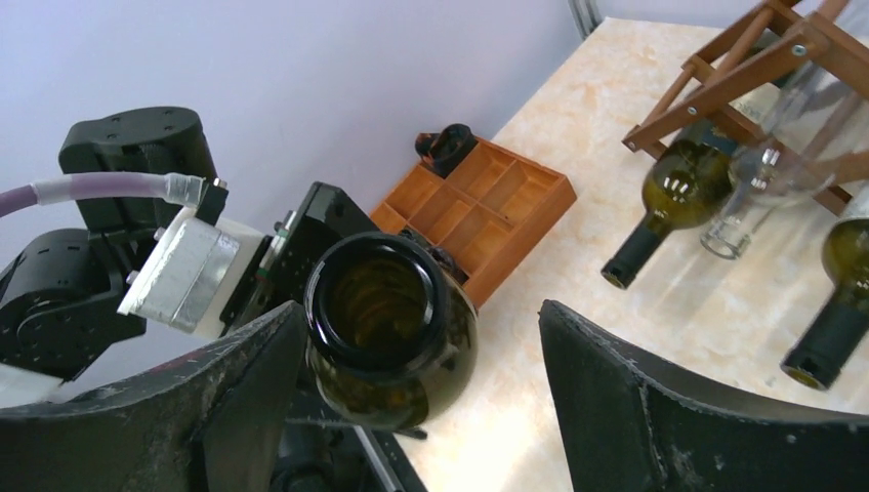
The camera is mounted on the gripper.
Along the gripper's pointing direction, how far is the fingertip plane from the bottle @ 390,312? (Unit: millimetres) 24
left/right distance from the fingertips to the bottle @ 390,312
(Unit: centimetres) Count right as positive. -1.5
